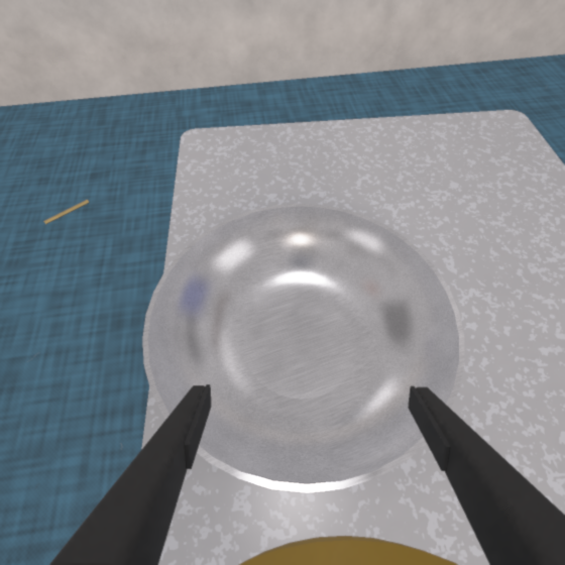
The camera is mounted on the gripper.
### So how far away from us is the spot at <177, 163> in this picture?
Approx. 37.8 centimeters.

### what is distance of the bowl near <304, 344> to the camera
Approx. 25.8 centimeters.

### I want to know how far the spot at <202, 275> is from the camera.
Approx. 26.5 centimeters.

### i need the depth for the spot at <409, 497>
Approx. 20.9 centimeters.

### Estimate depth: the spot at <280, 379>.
Approx. 24.4 centimeters.

